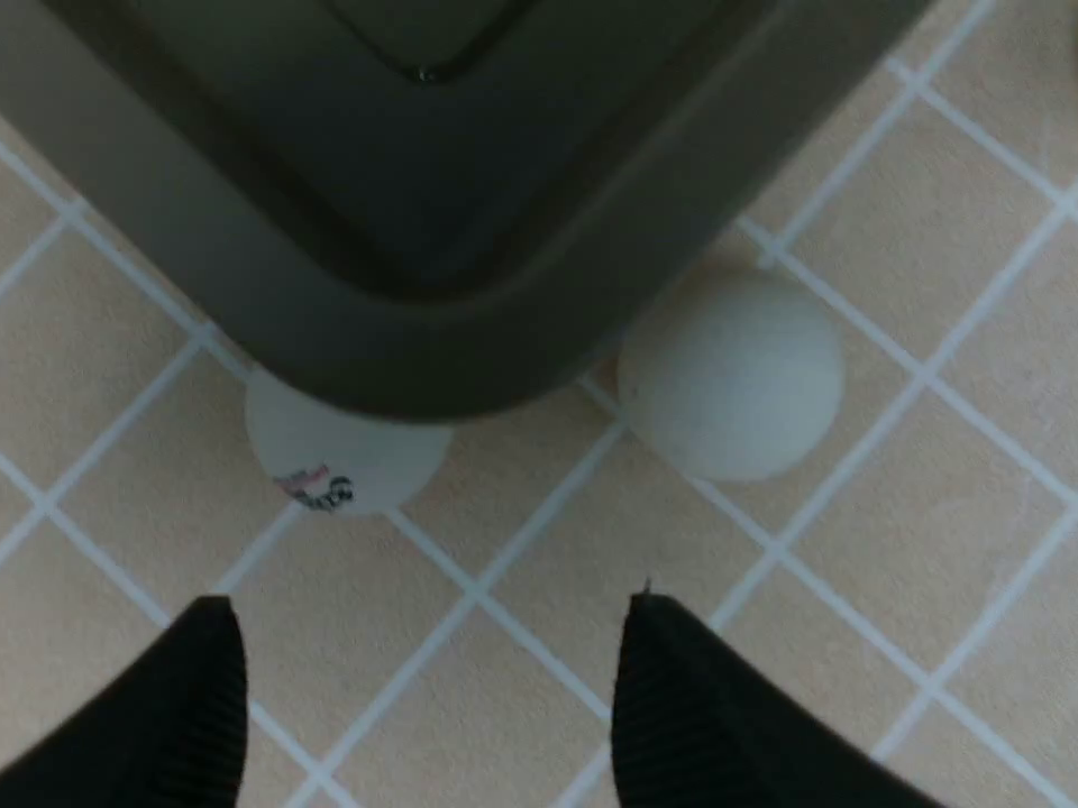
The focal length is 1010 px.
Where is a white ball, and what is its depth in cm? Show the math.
Pixel: (345, 461)
Edges: (246, 426), (426, 482)
Apparent size = √((426 - 246)² + (482 - 426)²) = 189 px
True size ≈ 4.1 cm
Distance = focal length × true size / apparent size = 1010 × 4.1 / 189 = 21.9 cm
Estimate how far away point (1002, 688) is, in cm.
20.5
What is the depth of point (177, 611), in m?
0.214
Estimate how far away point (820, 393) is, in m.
0.183
